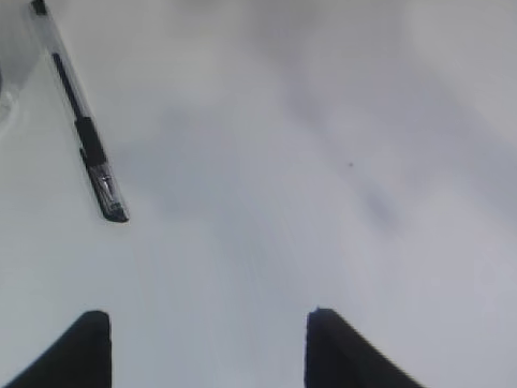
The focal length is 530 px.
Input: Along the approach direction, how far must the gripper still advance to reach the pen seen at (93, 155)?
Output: approximately 0.202 m
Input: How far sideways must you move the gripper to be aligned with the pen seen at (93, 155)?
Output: 0.066 m left
